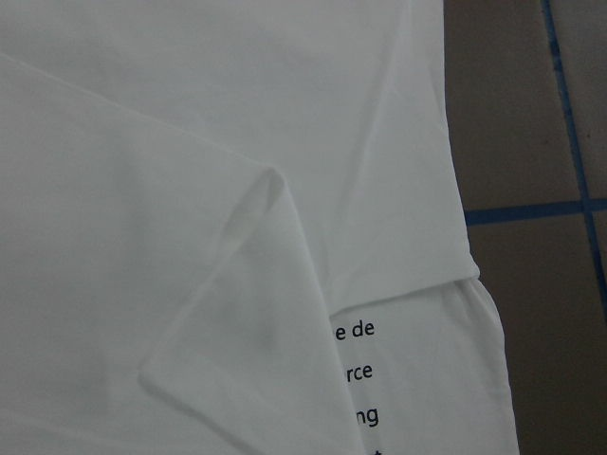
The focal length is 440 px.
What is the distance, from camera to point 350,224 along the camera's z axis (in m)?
0.25

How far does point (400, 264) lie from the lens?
26.4 cm

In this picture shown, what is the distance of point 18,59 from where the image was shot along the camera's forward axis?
7.58 inches

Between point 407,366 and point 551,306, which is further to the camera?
point 551,306

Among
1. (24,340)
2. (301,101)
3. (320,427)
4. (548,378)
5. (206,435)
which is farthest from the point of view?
(548,378)

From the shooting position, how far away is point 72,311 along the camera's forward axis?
18.8 cm

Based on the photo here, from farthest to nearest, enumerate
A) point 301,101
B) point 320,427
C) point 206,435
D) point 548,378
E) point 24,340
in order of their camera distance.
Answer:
point 548,378 → point 301,101 → point 320,427 → point 206,435 → point 24,340

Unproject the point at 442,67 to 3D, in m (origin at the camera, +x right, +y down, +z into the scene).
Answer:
(0.095, -0.111, 0.301)

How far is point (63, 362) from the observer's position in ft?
0.60

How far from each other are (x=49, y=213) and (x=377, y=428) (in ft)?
0.64

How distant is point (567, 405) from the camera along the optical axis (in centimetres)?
30.8

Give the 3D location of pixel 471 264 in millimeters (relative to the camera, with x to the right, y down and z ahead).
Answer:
(108, 22, 284)

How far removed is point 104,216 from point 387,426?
0.602ft

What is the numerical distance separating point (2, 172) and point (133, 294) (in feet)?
0.24

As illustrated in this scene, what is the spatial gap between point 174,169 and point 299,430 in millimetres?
145

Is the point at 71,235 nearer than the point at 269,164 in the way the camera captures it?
Yes

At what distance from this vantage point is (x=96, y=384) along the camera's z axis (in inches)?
7.39

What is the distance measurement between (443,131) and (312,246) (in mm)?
127

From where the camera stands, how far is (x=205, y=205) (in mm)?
219

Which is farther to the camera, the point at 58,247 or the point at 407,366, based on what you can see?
the point at 407,366

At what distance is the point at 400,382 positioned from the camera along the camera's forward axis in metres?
0.25

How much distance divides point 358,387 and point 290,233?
3.61 inches

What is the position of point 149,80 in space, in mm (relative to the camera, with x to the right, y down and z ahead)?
(-76, -74, 216)
